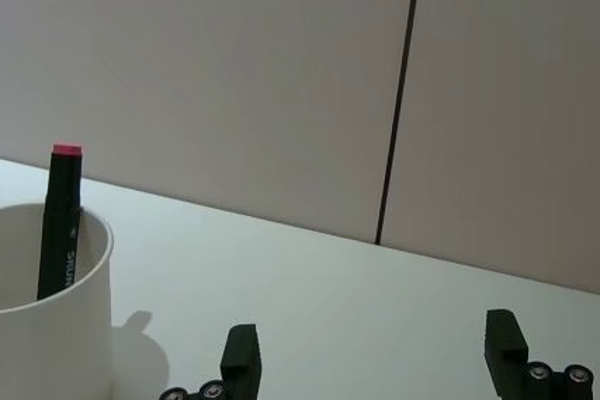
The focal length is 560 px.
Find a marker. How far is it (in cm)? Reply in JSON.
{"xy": [61, 218], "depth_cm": 30.2}
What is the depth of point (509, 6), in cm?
37.7
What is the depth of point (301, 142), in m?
0.47
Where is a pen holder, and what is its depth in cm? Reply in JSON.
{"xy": [18, 344], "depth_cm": 25.6}
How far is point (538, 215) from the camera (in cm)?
45.0
